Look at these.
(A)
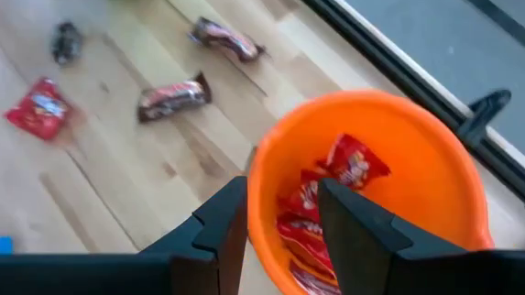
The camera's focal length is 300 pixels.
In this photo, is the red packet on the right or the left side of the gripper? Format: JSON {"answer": "left"}
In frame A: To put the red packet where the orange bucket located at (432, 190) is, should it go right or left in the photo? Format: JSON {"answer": "right"}
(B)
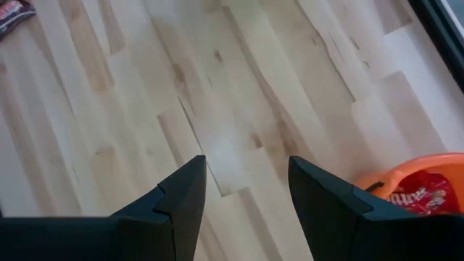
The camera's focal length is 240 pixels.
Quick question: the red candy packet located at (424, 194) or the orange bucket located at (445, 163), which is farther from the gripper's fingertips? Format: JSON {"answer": "red candy packet"}
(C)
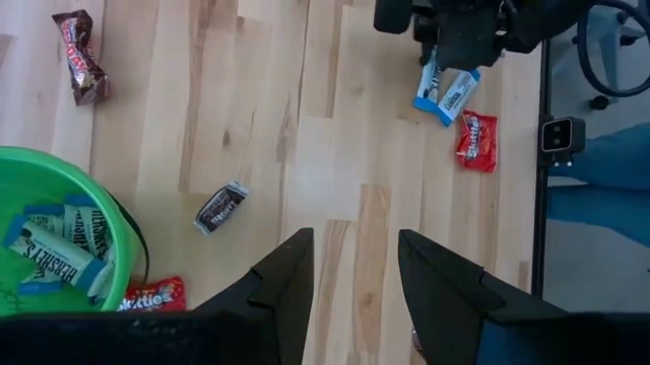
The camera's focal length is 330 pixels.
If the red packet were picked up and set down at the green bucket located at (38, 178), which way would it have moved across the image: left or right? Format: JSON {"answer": "left"}
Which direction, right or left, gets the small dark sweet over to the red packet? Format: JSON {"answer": "right"}
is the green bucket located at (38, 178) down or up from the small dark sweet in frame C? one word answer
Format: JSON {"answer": "down"}
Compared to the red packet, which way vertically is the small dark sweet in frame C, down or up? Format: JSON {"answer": "up"}
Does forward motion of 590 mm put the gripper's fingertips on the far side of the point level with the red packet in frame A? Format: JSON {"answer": true}
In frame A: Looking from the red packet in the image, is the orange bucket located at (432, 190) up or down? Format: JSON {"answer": "down"}
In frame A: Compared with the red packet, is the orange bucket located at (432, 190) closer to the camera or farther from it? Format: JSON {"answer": "closer"}
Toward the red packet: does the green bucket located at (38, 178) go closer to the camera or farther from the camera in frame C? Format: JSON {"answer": "farther"}
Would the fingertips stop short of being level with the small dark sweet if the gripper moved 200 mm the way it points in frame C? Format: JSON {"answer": true}
